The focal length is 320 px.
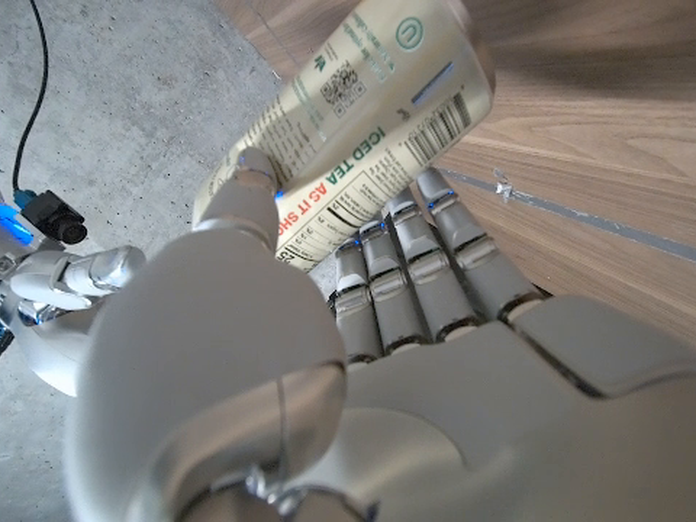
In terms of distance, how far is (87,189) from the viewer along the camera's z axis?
2.476 ft

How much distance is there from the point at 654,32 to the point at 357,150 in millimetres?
159

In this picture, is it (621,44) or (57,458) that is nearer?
(621,44)

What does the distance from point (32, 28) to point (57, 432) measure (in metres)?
0.929

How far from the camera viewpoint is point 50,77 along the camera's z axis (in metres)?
0.664

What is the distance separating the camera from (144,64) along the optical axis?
27.80 inches

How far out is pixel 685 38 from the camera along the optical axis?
141mm

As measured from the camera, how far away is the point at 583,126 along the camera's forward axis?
222 mm

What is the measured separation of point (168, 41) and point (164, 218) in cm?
35.8

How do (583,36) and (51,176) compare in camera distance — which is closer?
(583,36)

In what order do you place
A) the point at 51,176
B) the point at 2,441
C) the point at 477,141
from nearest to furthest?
the point at 477,141
the point at 51,176
the point at 2,441

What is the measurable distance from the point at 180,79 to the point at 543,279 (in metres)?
0.823

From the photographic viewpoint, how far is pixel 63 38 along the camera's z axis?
649 millimetres

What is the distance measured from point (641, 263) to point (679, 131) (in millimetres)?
161

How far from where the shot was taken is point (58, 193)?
2.425ft

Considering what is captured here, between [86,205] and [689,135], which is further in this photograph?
[86,205]

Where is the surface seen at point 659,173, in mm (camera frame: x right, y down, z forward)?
(205, -53, 203)

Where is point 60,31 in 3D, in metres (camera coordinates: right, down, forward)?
(-0.535, -0.394, 0.644)

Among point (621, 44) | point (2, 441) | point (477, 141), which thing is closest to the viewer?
point (621, 44)

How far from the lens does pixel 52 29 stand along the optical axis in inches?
25.20

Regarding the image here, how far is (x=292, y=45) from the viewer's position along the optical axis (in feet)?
1.838

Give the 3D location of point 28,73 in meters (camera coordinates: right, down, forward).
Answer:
(-0.599, -0.324, 0.651)

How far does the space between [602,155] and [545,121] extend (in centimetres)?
4.7
